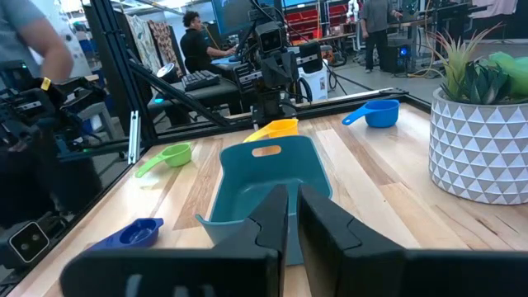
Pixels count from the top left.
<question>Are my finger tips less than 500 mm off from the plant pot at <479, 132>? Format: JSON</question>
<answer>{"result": true}</answer>
